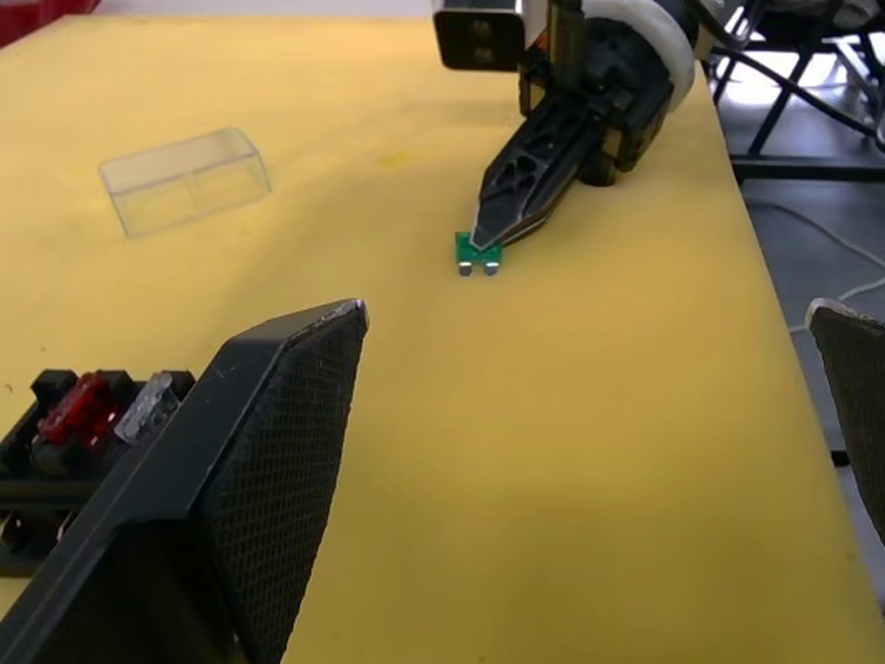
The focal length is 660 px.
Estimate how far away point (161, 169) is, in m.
0.304
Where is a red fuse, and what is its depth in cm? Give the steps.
Position in the image: (87, 411)
Edges: (63, 399), (103, 434)
Size in pixels = √((103 - 63)² + (434 - 399)²) = 53 px
Real size ≈ 1.4 cm
Depth = focal length · real size / size in pixels = 660 · 1.4 / 53 = 17.4 cm
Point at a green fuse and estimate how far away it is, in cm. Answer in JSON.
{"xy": [469, 255], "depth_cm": 26.2}
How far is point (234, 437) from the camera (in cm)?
6.3
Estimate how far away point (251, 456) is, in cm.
6.4
